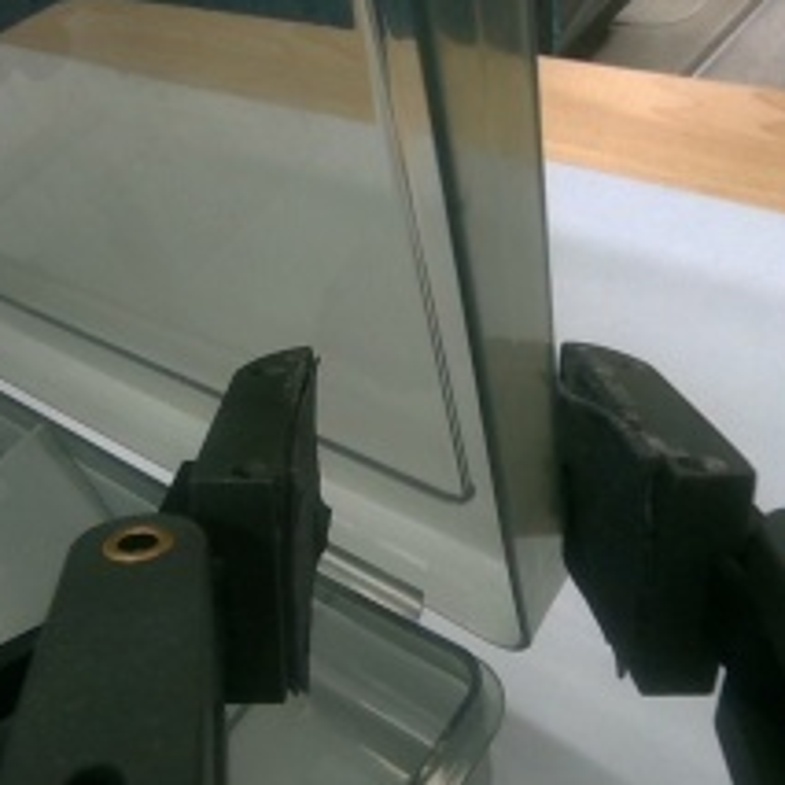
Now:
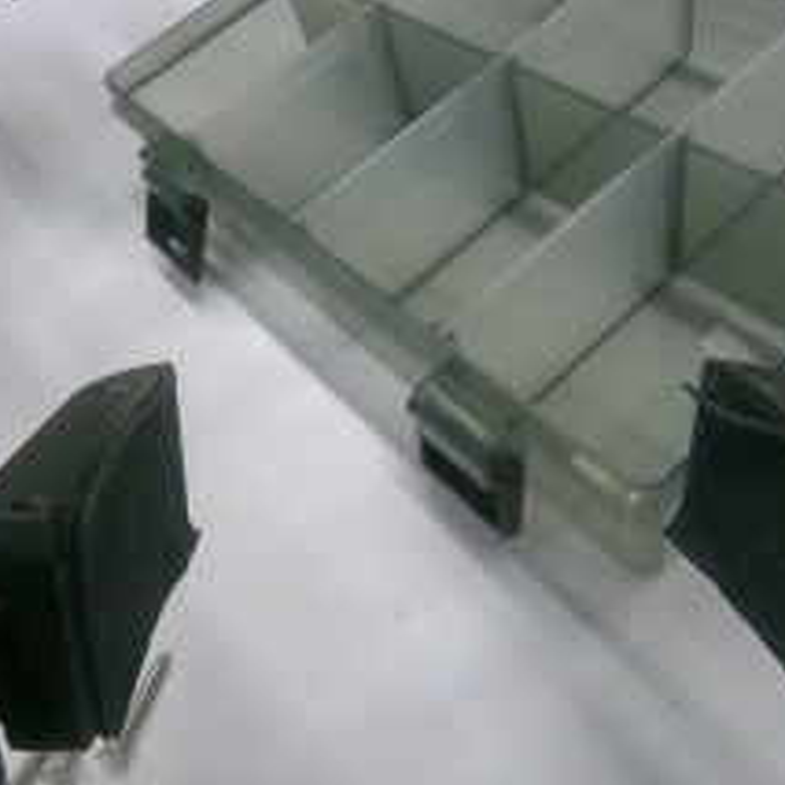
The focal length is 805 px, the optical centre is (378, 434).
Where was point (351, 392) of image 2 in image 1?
out of view
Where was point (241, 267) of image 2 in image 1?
out of view
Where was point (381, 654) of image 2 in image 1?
out of view
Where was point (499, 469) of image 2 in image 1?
moved
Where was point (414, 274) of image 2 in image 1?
out of view
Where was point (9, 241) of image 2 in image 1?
out of view
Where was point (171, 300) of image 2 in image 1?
out of view
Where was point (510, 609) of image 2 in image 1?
out of view
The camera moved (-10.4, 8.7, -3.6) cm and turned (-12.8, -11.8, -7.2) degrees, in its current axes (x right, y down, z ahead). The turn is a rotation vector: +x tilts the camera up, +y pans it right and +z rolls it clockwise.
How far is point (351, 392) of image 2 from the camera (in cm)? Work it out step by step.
Same point in image 1: out of view, so can't triangulate
Estimated depth ≈ 19.6 cm
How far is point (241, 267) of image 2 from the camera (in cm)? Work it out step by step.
Same point in image 1: out of view, so can't triangulate
Estimated depth ≈ 23.1 cm
